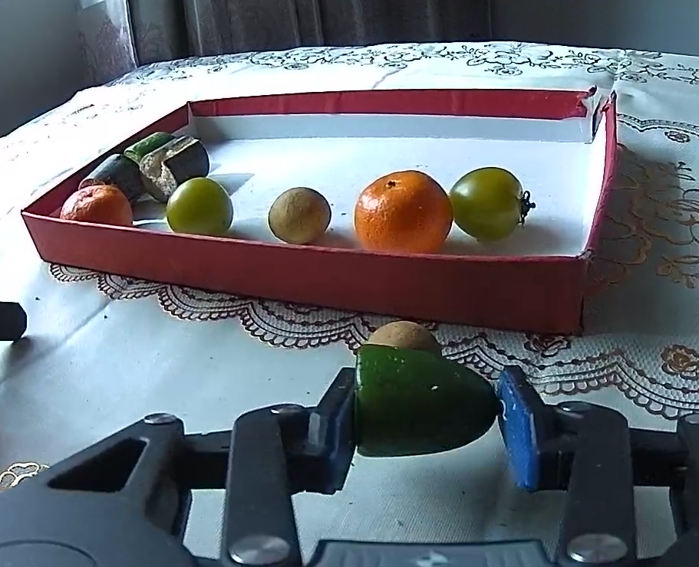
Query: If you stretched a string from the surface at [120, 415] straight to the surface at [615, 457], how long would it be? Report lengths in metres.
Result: About 0.185 m, straight-line.
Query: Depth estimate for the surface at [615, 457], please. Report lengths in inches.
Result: Approximately 2.9 in.
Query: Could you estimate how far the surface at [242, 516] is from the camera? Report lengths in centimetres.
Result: Depth: 6.8 cm.
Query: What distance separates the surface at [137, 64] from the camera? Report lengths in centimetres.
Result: It's 84.1 cm away.
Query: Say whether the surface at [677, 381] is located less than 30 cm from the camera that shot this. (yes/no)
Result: yes
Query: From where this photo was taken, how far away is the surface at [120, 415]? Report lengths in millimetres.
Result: Approximately 206 mm.
